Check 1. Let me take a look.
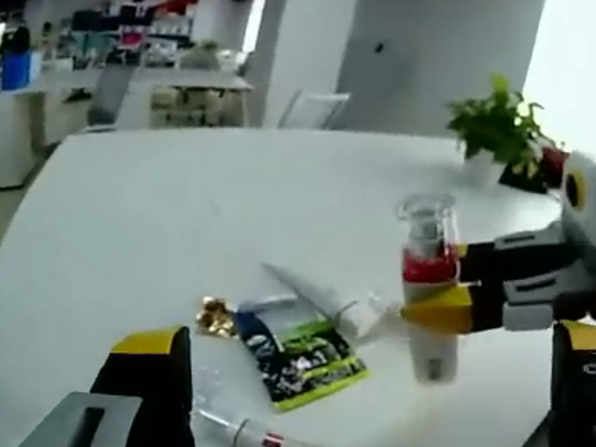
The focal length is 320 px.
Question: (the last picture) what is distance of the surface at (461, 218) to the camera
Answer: 71.5 centimetres

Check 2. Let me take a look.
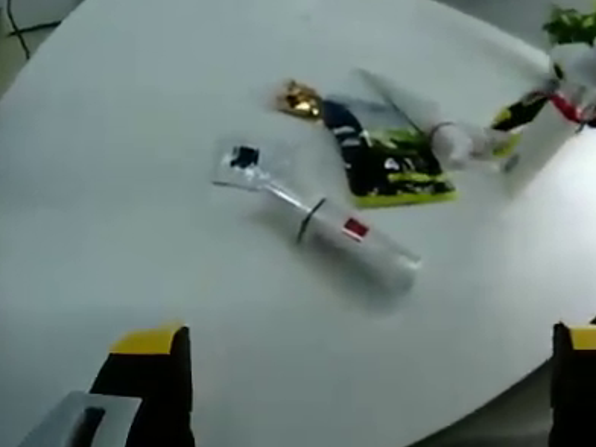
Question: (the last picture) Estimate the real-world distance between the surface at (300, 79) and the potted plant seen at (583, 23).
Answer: 99.4 centimetres

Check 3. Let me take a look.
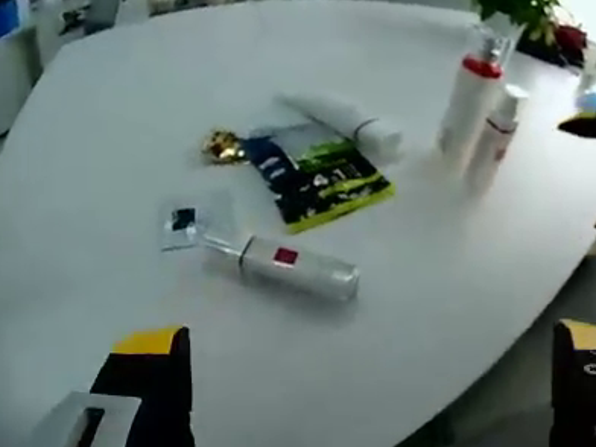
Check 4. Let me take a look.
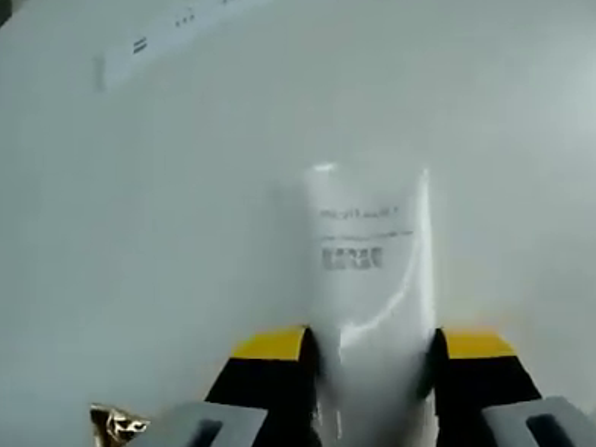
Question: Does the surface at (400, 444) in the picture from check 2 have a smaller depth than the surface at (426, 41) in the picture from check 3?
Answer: yes

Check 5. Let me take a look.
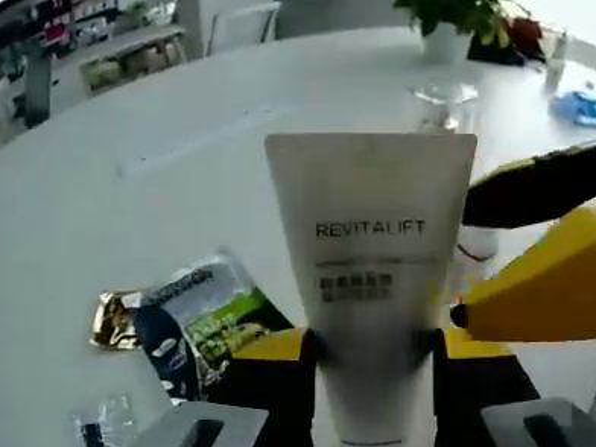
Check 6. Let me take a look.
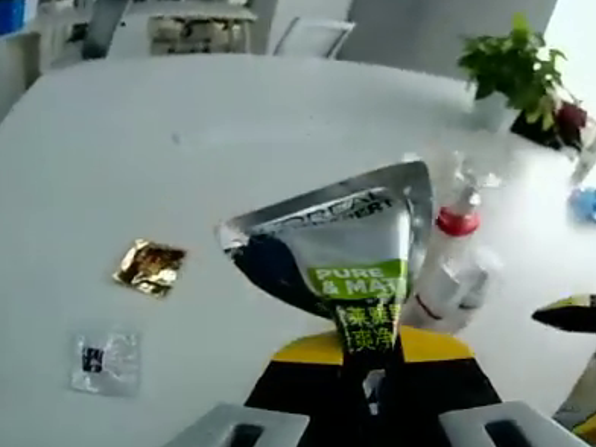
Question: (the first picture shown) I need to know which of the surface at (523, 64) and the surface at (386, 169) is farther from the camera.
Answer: the surface at (523, 64)

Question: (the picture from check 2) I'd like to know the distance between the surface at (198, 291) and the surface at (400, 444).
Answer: 15.6 centimetres

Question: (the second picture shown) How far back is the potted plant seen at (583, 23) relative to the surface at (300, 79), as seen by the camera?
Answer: 19.9 centimetres

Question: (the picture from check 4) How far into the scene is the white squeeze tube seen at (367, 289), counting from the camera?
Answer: 9.6 centimetres

